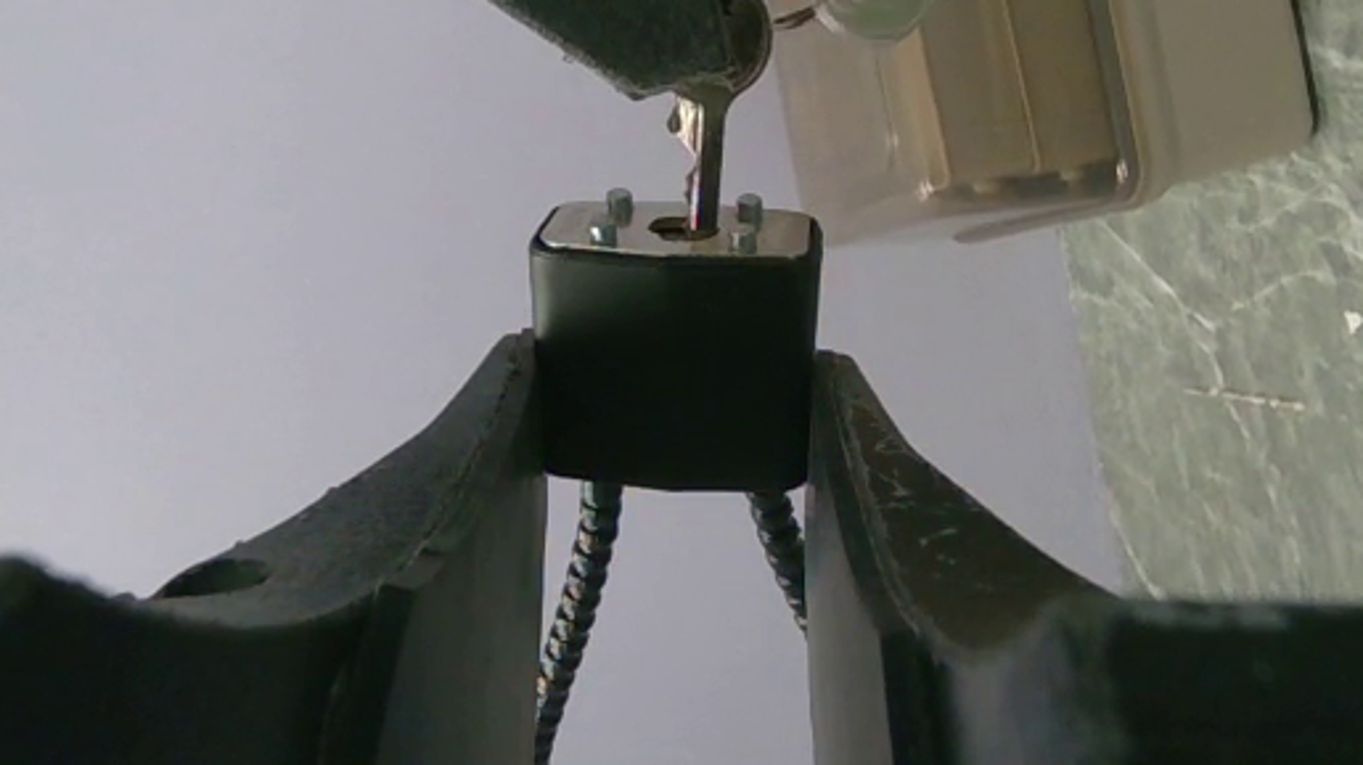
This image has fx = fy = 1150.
Input: Let's figure out how wide the small black padlock is. (Unit: mm)
Output: 32 mm
